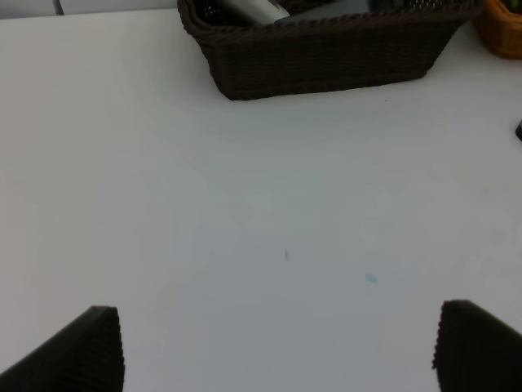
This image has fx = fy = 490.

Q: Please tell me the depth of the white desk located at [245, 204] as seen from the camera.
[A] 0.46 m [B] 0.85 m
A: [A]
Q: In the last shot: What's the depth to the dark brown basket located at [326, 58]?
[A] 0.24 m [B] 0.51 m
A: [B]
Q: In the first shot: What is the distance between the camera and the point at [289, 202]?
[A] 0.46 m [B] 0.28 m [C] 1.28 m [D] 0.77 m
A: [A]
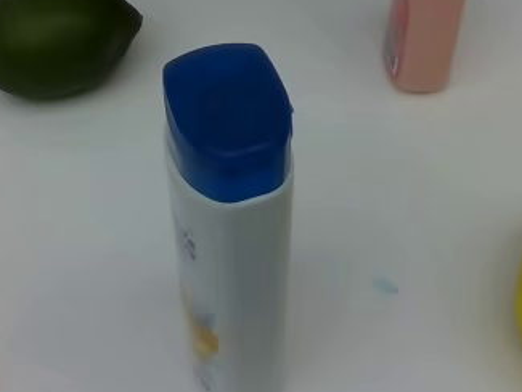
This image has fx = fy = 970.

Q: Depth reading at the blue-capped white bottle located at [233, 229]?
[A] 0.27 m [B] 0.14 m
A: [A]
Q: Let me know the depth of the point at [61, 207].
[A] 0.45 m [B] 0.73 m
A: [A]
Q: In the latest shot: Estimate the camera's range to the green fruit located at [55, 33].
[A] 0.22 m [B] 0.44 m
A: [B]
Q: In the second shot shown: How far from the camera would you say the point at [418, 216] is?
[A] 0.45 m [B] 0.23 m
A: [A]
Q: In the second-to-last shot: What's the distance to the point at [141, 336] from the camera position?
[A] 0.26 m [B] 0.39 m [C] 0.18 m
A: [B]
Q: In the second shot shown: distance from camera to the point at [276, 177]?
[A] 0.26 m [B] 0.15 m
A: [A]
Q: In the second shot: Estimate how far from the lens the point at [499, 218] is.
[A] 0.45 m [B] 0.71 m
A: [A]
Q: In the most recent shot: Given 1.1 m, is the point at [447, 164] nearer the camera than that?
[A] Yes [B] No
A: [A]
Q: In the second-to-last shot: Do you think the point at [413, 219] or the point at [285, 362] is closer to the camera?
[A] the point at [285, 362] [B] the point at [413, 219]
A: [A]
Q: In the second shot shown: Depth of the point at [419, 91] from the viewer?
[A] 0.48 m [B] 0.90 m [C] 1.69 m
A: [A]
